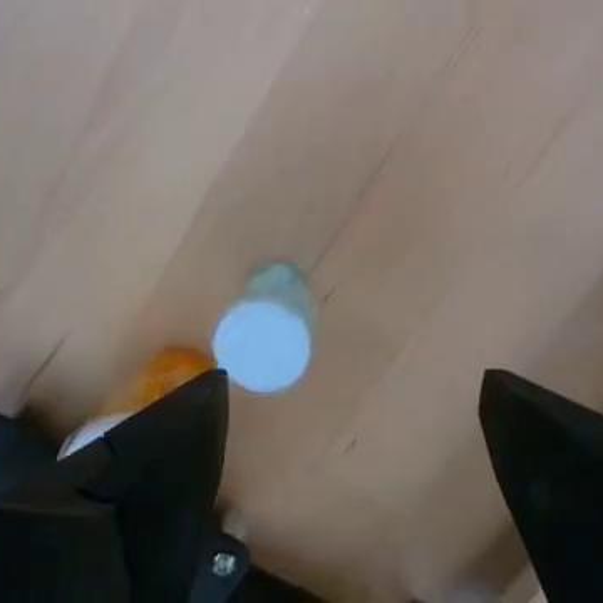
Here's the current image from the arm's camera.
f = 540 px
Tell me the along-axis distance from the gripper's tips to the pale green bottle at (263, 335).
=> 4cm
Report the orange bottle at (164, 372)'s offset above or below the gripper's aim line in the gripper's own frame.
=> down: 4cm
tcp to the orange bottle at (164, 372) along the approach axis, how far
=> 8cm
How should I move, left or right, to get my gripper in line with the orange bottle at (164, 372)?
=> left
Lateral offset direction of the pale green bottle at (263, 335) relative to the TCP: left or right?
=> left
